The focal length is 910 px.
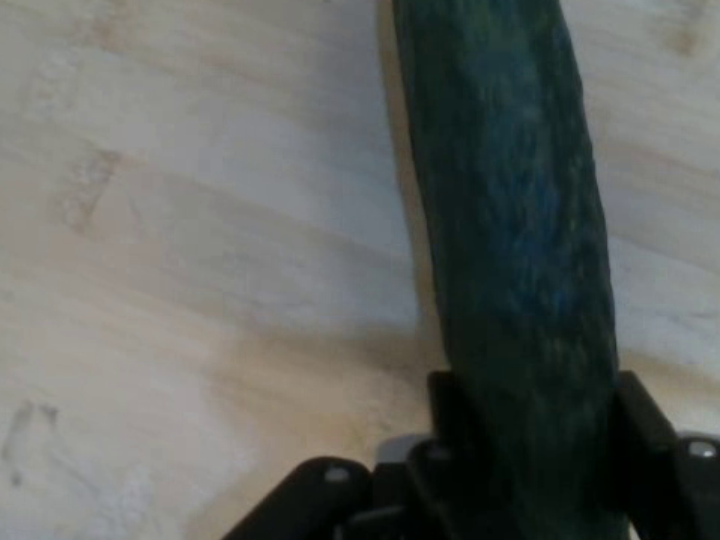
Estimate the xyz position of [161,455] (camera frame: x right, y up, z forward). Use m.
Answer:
(-0.053, -0.050, 0.245)

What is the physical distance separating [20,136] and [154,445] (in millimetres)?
97

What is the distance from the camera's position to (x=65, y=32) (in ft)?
0.872

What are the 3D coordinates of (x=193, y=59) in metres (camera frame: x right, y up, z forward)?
(-0.048, 0.060, 0.261)

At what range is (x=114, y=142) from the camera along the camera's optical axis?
0.851 feet

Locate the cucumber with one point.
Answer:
[516,238]

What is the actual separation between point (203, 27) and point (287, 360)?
0.099 meters

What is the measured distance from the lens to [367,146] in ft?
0.827

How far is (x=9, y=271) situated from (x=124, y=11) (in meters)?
0.081

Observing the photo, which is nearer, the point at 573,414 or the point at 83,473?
the point at 573,414

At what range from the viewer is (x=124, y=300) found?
252 millimetres

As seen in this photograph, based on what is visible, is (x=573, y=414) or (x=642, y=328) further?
(x=642, y=328)

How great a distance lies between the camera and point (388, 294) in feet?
0.805

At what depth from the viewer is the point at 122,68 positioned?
263mm

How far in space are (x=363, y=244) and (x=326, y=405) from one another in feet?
0.146

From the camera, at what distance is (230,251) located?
0.825 ft

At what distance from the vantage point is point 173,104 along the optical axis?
259 millimetres

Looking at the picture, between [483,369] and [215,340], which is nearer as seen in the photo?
[483,369]
